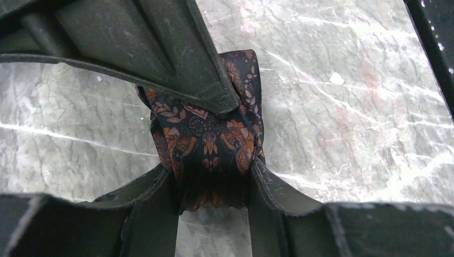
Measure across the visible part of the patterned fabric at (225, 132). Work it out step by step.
Actual span ≈ 5.8 cm
Edges: (159, 155), (262, 120)
Apparent span = √((262 − 159)² + (155 − 120)²) = 109 px
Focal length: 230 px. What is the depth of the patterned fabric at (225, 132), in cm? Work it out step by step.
Distance from the camera = focal length × actual span / apparent span = 230 × 5.8 / 109 = 12.2 cm
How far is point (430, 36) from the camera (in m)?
0.179
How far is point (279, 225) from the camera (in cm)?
6.5
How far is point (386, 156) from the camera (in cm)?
16.2
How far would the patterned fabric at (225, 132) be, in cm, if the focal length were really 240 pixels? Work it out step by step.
Distance from the camera = focal length × actual span / apparent span = 240 × 5.8 / 109 = 12.8 cm
